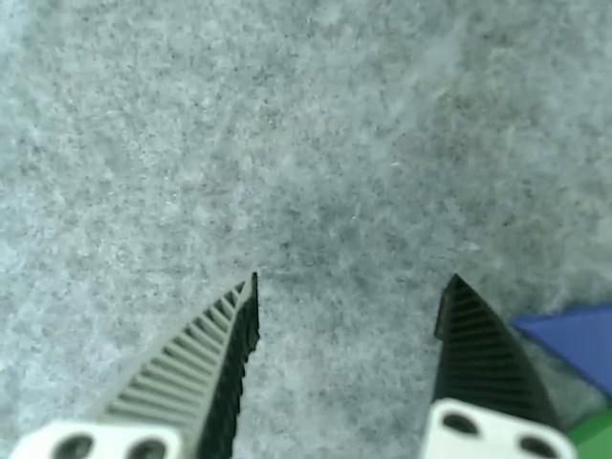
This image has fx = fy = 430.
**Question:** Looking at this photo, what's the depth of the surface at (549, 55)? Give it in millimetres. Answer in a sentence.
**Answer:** Relative to the camera, the surface at (549, 55) sits at a depth of 134 millimetres.

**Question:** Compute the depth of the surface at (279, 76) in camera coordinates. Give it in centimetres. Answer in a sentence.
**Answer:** The surface at (279, 76) sits 13.4 centimetres from the camera.

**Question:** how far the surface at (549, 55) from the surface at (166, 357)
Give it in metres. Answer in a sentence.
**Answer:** A straight line from the surface at (549, 55) to the surface at (166, 357) would be 0.139 metres long.

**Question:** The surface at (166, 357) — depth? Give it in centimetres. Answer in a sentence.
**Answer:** The surface at (166, 357) sits 9.2 centimetres from the camera.

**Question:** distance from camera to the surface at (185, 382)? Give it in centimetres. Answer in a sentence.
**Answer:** Measured from the camera, the surface at (185, 382) is 8.5 centimetres away.

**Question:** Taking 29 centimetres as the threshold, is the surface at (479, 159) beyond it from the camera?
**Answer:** no

